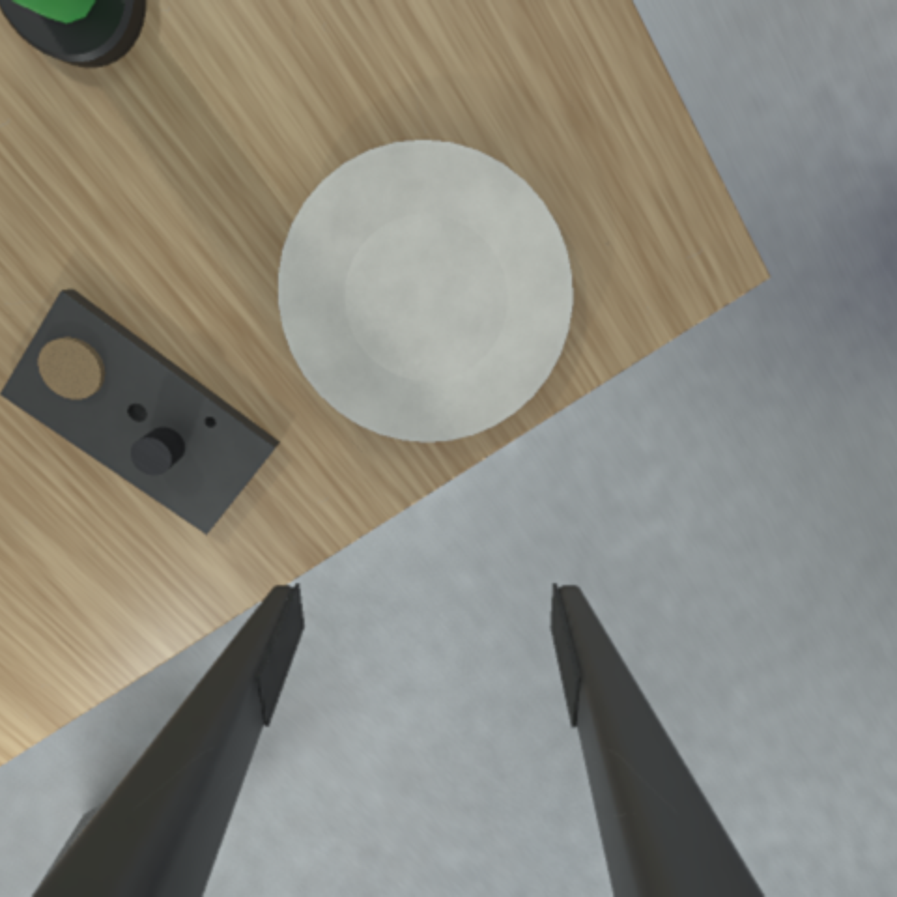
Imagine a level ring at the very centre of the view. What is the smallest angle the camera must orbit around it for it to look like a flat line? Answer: 69 degrees
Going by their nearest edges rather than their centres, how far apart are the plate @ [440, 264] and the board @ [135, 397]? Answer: 2.4in
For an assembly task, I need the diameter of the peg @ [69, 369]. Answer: 1.8in
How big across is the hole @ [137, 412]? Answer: 0.6in
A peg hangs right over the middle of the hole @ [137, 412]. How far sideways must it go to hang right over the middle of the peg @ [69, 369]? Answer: 2.2in
